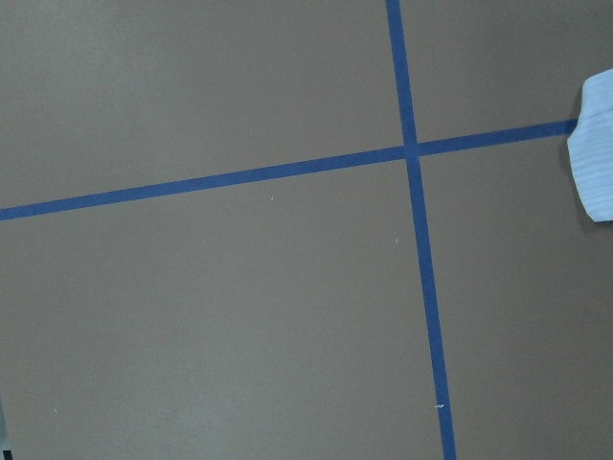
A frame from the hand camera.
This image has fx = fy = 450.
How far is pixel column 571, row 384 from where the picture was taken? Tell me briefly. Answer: About 34.0 centimeters from the camera.
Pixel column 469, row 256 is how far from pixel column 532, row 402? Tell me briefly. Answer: Somewhere around 12.4 centimeters.
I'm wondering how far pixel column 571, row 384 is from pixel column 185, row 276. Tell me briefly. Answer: Straight line: 31.7 centimeters.
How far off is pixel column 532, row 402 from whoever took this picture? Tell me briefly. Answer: 34.5 centimeters or so.
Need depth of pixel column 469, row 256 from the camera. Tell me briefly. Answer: Looks like 34.2 centimeters.
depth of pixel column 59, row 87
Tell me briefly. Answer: It's about 37.6 centimeters away.
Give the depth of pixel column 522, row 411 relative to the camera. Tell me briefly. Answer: The depth is 34.7 centimeters.
